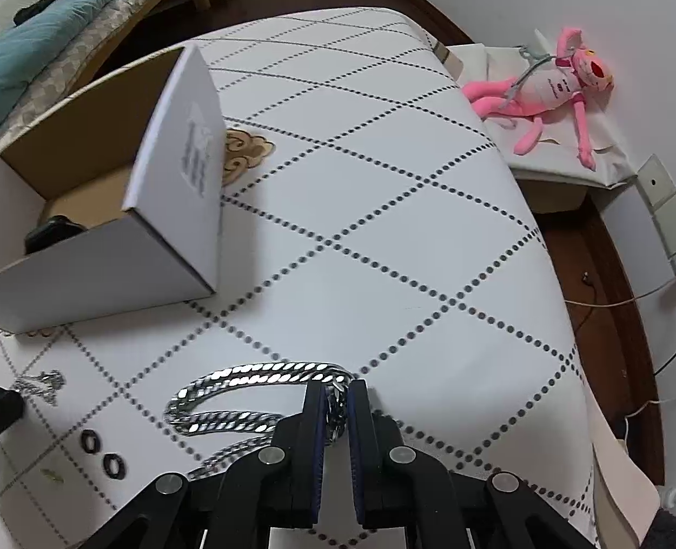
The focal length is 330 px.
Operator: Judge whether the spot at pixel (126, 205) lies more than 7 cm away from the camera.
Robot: yes
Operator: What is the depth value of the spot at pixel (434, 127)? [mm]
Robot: 188 mm
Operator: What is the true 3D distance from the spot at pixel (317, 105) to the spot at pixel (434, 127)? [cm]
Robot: 7.8 cm
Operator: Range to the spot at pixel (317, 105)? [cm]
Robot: 20.5 cm
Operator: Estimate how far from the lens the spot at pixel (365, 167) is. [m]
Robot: 0.178 m
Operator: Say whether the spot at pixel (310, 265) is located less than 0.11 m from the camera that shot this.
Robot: no
